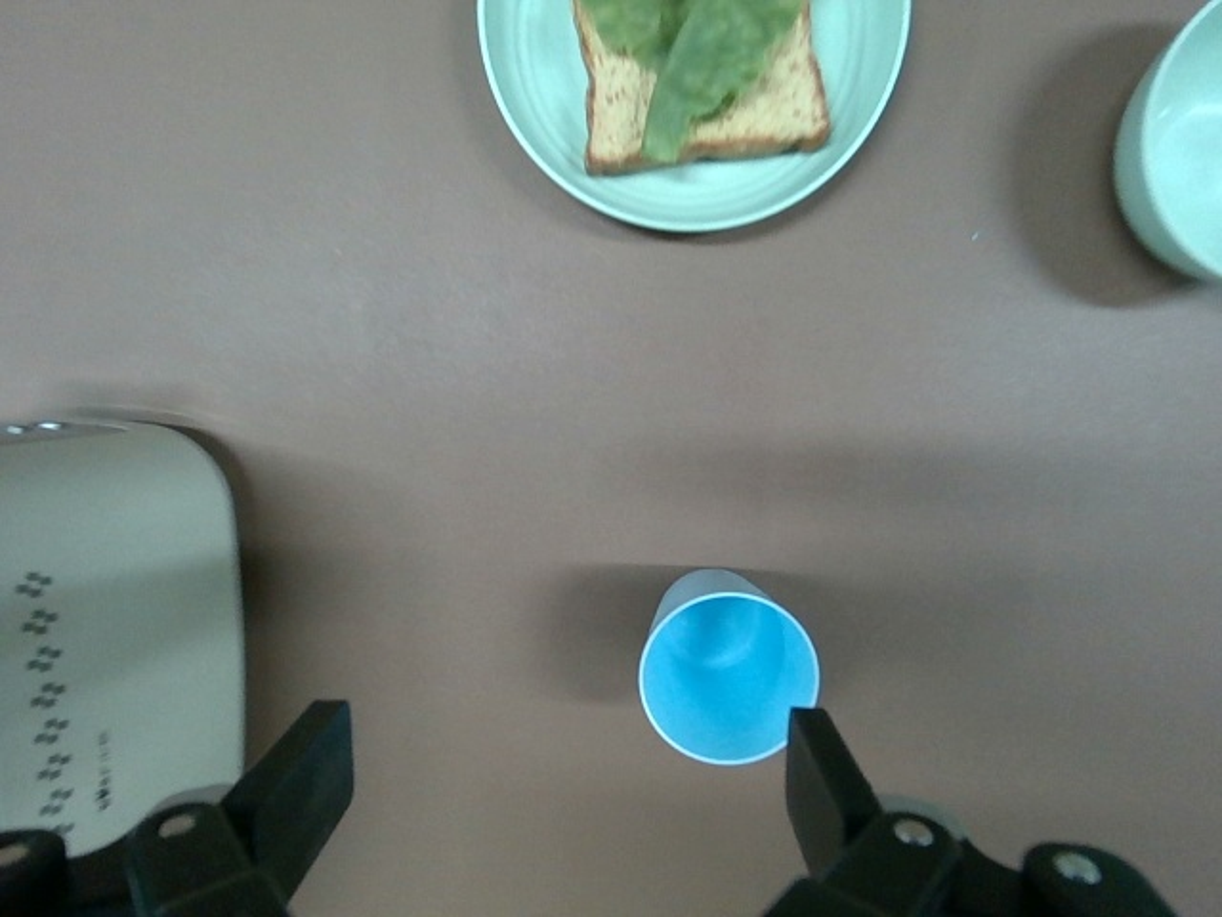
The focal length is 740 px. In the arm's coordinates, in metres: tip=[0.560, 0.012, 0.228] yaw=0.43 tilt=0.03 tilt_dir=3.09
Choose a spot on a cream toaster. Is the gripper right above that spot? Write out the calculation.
Cream toaster: at (115, 631)
Spot straight below the gripper: (609, 551)
Error right in the image ~ -0.192 m
Error up in the image ~ -0.009 m
Image right, in the arm's axes = (cos(yaw), sin(yaw)) = (cos(0.43), sin(0.43)) = (0.909, 0.417)
Image up, in the arm's axes = (-sin(yaw), cos(yaw)) = (-0.417, 0.909)
Move = error right * image right + error up * image up = -0.192 * (0.909, 0.417) + (-0.009) * (-0.417, 0.909) = (-0.171, -0.088) m
Goal = tip + move = (0.560, 0.012) + (-0.171, -0.088) = (0.389, -0.076) m
Distance to move = sqrt((-0.171)**2 + (-0.088)**2) = 0.192 m
Lined up (within 0.02 m)? 0.192 >= 0.02, so no
